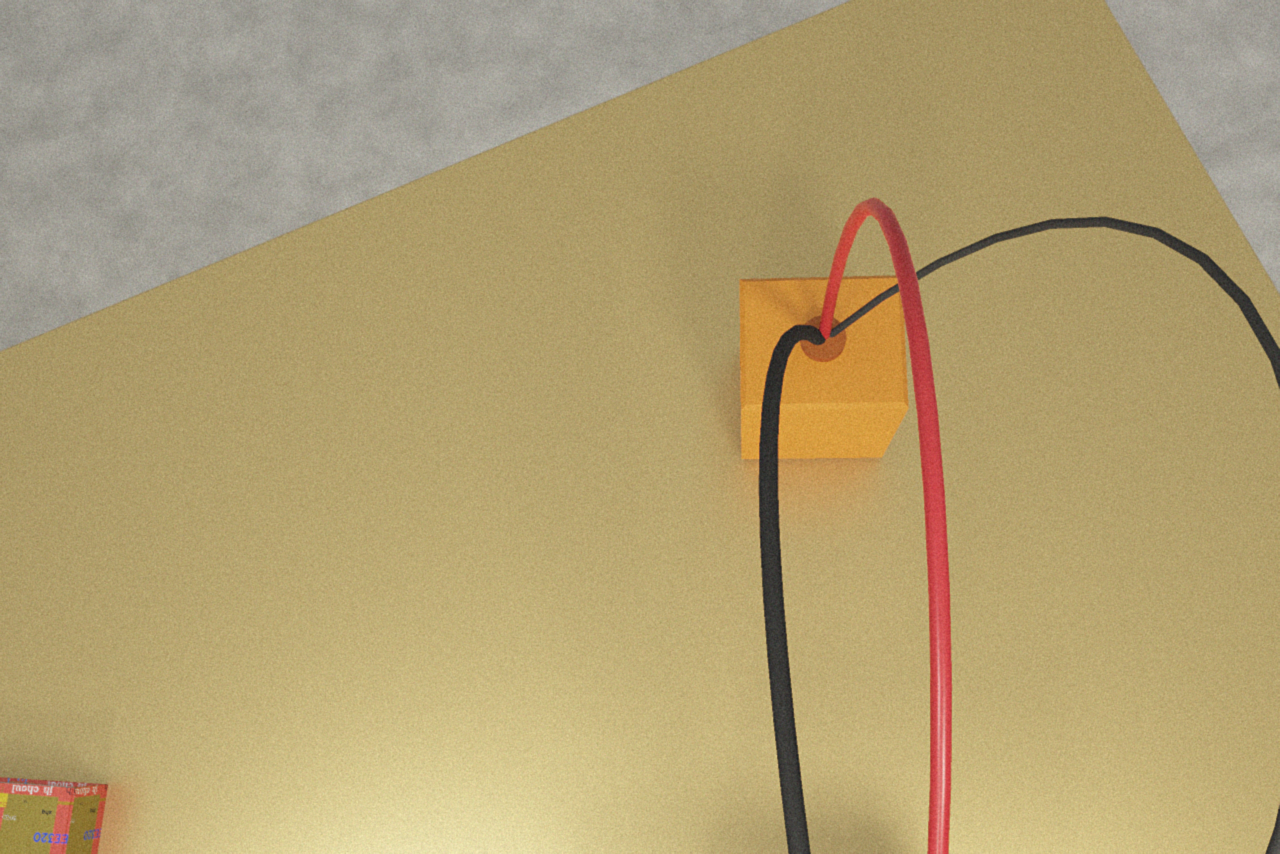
(1) The point at (767, 325) — depth?
(1) 23 cm
(2) 186 cm
(3) 47 cm
(4) 93 cm
Solution: 3
(2) From the camera's point of view, how much farther is the point at (815, 516) than the point at (905, 296)?
(1) 17 cm
(2) 27 cm
Solution: 2
(3) camera to the point at (1156, 499) distance pls
(1) 29 cm
(2) 98 cm
(3) 53 cm
(4) 16 cm
Solution: 3
(4) Using depth, how far is the point at (815, 516) from the point at (883, 362)?
(1) 3 cm
(2) 11 cm
(3) 6 cm
Solution: 2
(5) What's the camera's distance to the point at (338, 68)?
(1) 232 cm
(2) 114 cm
(3) 163 cm
Solution: 3
(6) How far away from the viewer does the point at (883, 362) sit?
(1) 14 cm
(2) 26 cm
(3) 46 cm
Solution: 3
(7) Could you estimate how far the point at (924, 333) is from the camera?
(1) 27 cm
(2) 13 cm
Solution: 1
(8) How far are the point at (1156, 499) and the point at (924, 333) from each other?
(1) 32 cm
(2) 20 cm
Solution: 1
